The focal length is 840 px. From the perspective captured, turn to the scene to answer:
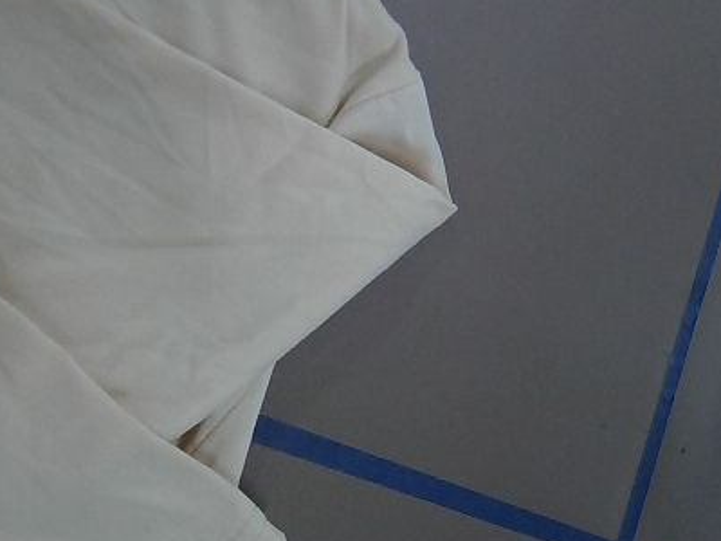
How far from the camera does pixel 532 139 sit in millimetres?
381

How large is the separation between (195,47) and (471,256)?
14.2 centimetres

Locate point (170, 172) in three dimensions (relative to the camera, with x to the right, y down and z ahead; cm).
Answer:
(-6.6, -3.4, 29.3)

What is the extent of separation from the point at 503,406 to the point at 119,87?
0.206 meters

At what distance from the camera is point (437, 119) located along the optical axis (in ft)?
1.160

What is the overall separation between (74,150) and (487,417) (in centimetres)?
20.0

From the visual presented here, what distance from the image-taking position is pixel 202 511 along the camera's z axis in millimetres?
293

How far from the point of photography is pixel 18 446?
26.4 cm

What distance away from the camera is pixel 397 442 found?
13.33 inches

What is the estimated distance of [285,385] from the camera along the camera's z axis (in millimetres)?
313

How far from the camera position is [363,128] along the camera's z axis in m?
0.333

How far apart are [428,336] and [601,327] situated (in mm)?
101

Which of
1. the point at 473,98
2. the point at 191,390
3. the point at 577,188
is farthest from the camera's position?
the point at 577,188

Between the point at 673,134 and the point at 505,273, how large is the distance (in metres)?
0.133

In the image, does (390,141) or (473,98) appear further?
(473,98)

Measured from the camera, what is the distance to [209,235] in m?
0.299

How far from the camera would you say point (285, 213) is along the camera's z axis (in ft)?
1.034

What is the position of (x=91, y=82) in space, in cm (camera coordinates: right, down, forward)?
(-8.9, -6.2, 28.1)

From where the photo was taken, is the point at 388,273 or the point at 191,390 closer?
the point at 191,390

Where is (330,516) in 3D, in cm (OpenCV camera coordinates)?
(-1.2, 9.6, 32.2)

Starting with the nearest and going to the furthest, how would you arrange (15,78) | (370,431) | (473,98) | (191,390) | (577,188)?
(15,78)
(191,390)
(370,431)
(473,98)
(577,188)

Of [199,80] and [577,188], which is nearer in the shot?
[199,80]

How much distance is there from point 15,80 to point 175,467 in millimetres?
138
